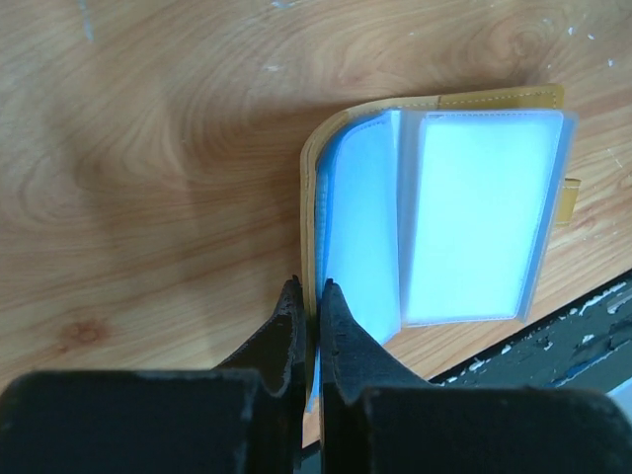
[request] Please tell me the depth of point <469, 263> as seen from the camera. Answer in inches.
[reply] 7.0 inches
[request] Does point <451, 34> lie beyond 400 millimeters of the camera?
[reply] nope
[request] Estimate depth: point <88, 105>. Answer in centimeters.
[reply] 12.0 centimeters
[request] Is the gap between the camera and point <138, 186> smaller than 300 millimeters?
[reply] yep
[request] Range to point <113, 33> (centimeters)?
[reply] 11.5 centimeters
